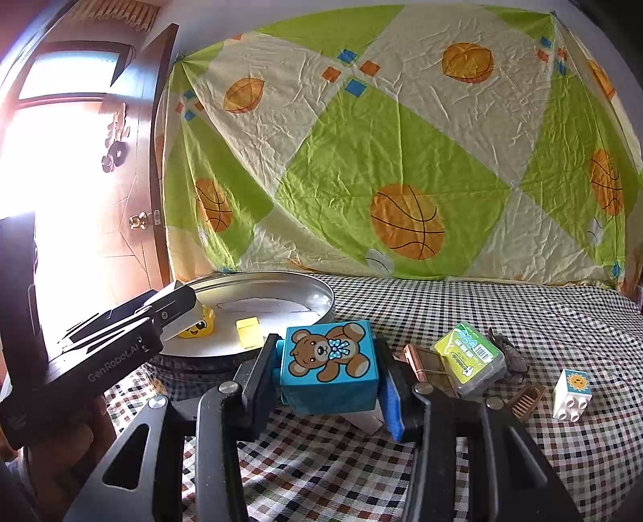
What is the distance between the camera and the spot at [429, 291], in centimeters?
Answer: Estimated at 45.1 centimeters.
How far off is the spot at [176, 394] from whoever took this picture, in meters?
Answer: Its depth is about 0.174 meters.
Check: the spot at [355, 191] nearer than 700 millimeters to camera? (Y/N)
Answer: Y
